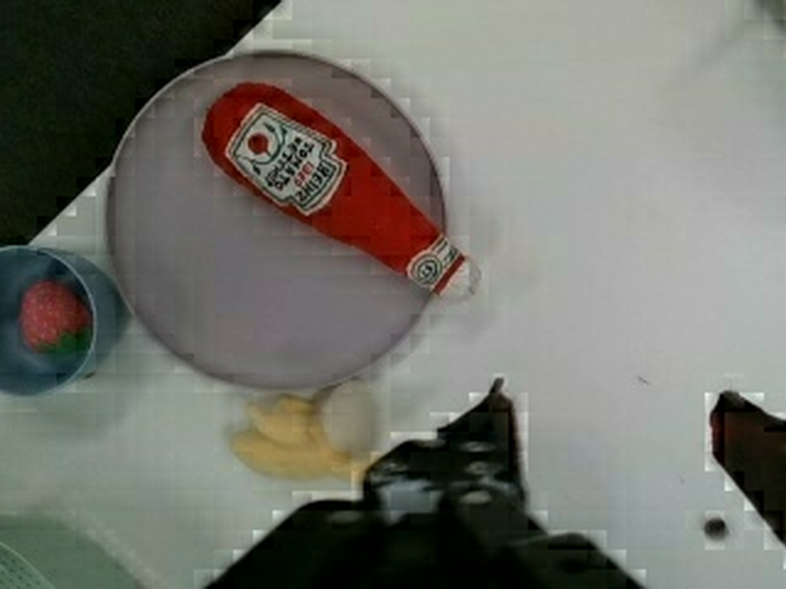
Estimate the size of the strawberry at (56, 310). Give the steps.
Real span ~ 5.1 cm
Edge pixels: (56, 283), (56, 352)
Span in pixels = 352 - 283 = 69 px
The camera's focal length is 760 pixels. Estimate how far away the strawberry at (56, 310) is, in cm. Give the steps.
Distance = focal length * real span / span in pixels = 760 * 5.1 / 69 = 56.2 cm
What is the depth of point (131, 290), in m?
0.573
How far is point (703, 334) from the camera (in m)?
0.593
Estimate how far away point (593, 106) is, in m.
0.592
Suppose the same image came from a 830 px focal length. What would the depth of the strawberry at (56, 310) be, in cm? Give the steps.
Distance = focal length * real span / span in pixels = 830 * 5.1 / 69 = 61.3 cm
